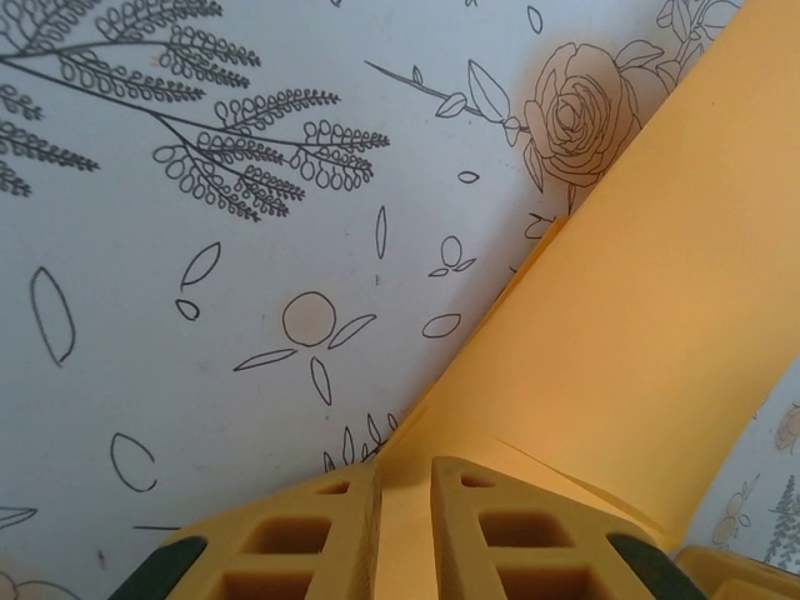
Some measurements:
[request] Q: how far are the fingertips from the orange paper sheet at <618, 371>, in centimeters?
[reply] Close to 5.7 cm.
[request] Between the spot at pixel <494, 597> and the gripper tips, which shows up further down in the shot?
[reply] In the shot, the spot at pixel <494, 597> appears further down.
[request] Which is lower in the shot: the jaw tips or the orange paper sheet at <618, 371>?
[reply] In the shot, the jaw tips appear lower than the orange paper sheet at <618, 371>.
